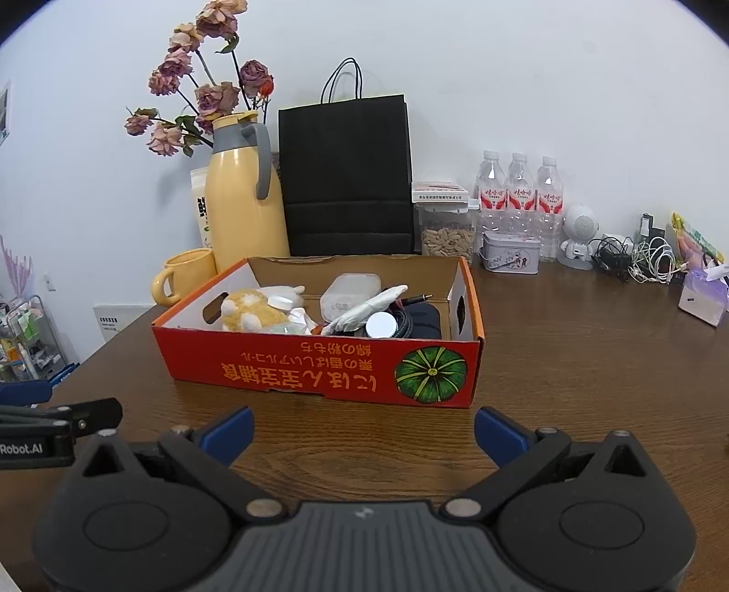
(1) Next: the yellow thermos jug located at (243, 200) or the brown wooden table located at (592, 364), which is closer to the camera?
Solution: the brown wooden table
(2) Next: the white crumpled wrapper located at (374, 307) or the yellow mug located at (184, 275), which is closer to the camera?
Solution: the white crumpled wrapper
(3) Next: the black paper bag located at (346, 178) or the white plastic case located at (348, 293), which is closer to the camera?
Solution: the white plastic case
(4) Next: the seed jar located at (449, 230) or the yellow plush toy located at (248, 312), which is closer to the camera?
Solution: the yellow plush toy
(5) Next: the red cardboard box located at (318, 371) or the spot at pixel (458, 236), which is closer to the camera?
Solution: the red cardboard box located at (318, 371)
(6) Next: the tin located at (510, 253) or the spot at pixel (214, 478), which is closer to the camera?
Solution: the spot at pixel (214, 478)
